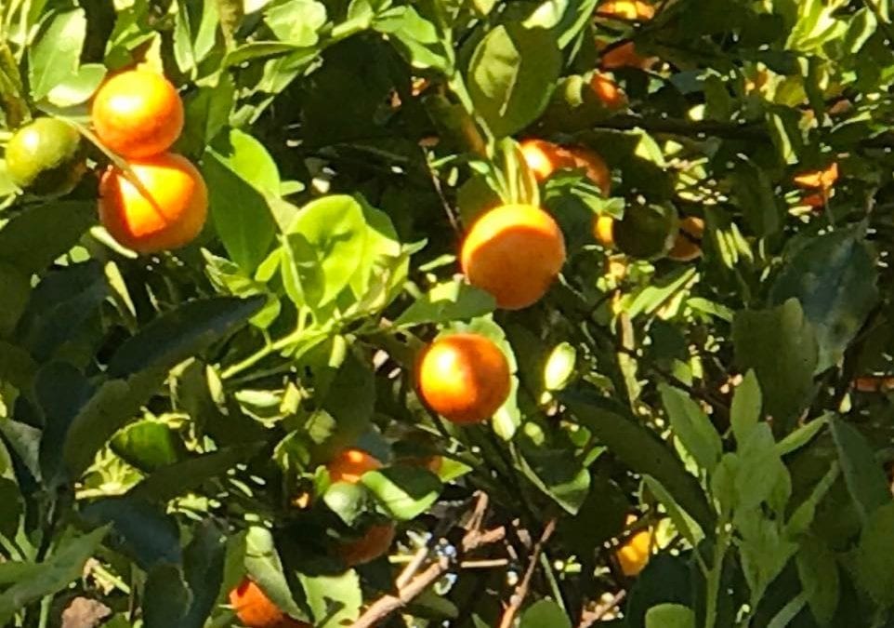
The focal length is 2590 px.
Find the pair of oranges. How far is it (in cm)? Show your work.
Pixel: (153, 169)
Opposite edges: (129, 71), (163, 249)
Size in pixels = sqrt((163 - 129)**2 + (249 - 71)**2) = 181 px
Real size ~ 10.3 cm
Depth = focal length * real size / size in pixels = 2590 * 10.3 / 181 = 147.4 cm
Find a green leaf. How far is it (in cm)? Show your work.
Pixel: (181, 334)
Opposite edges: (107, 371), (263, 299)
Size in pixels = sqrt((263 - 107)**2 + (371 - 299)**2) = 172 px
Real size ~ 9.2 cm
Depth = focal length * real size / size in pixels = 2590 * 9.2 / 172 = 138.5 cm
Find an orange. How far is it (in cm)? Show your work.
Pixel: (156, 208)
Opposite edges: (99, 214), (207, 193)
Size in pixels = sqrt((207 - 99)**2 + (214 - 193)**2) = 110 px
Real size ~ 6.2 cm
Depth = focal length * real size / size in pixels = 2590 * 6.2 / 110 = 146.0 cm
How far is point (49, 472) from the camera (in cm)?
130.9
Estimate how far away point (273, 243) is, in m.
1.538
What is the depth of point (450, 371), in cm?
155.5
